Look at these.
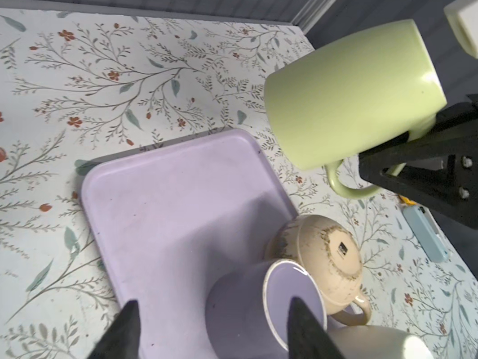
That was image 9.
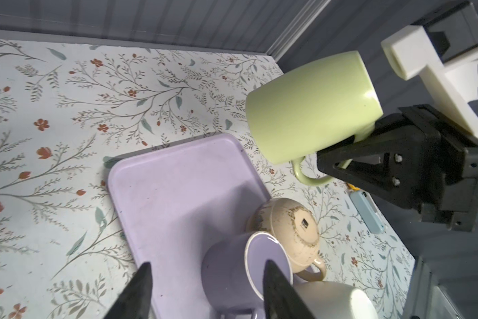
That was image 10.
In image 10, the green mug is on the right.
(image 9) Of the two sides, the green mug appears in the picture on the right.
